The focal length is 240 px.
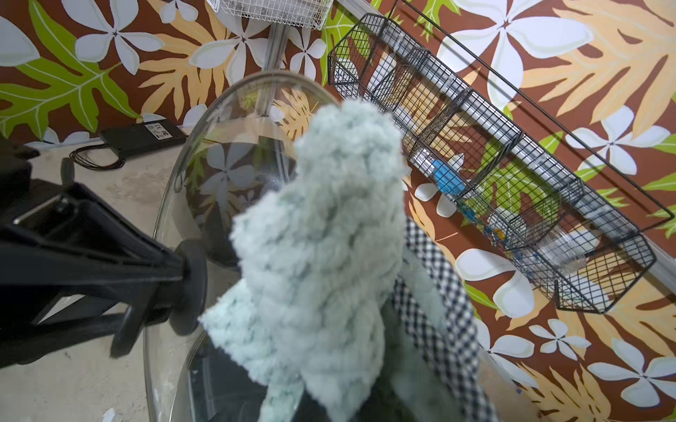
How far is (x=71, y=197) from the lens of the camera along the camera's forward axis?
13.3cm

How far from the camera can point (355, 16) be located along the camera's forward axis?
1.693 feet

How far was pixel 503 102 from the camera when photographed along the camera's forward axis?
440 mm

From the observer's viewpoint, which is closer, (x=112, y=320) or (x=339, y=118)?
(x=339, y=118)

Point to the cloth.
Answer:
[329,237]

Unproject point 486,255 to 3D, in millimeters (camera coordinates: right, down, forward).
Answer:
(356, 100, 562)

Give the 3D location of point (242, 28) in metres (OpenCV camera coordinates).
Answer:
(-0.239, -0.432, 0.603)

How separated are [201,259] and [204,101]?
0.668 m

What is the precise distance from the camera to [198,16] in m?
0.514

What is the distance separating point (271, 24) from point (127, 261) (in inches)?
28.71

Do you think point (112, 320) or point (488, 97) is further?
point (488, 97)

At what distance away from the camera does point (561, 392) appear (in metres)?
0.569

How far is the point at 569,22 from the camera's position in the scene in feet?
1.172

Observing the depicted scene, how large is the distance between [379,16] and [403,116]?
191mm

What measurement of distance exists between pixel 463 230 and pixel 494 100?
0.896ft

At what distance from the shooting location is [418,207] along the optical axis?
24.56 inches

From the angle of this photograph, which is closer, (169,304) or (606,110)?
(169,304)

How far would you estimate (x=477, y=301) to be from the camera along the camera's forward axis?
617 millimetres
